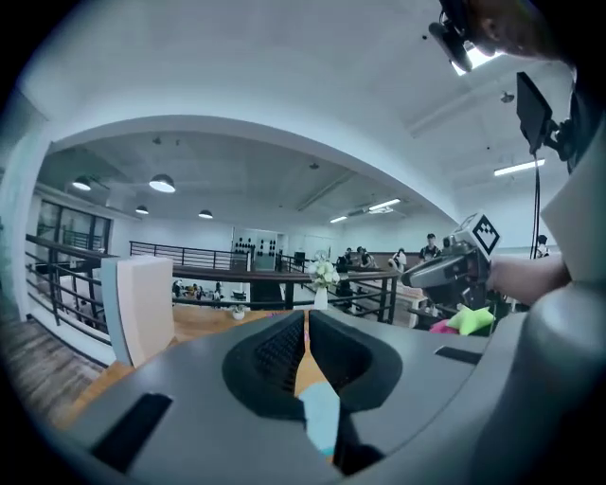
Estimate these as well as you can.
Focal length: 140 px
Operator: Tell me the distance from the viewpoint to point (311, 108). Report lengths in metres. Just the number.
Robot: 1.13
Operator: Estimate depth: point (192, 158). Report lengths in metres. Just the number.
Robot: 2.80
Operator: Less than 1.6 meters between the lens and point (293, 173)? Return a boolean.
Robot: false
Operator: Point (325, 155) is how far from the camera? Report lengths in metres. Just the number.
Robot: 1.30
Operator: At what distance from the camera does point (303, 148) appear? Report lengths in metres. Just the number.
Robot: 1.22
Operator: Give me the depth of point (204, 204). Report lengths in metres. Just the number.
Robot: 4.78
